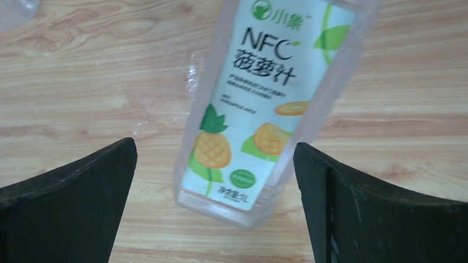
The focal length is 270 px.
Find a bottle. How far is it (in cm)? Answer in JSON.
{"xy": [301, 8], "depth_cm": 12.3}
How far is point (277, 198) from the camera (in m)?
0.28
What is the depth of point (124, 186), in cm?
13.3
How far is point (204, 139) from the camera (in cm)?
16.1
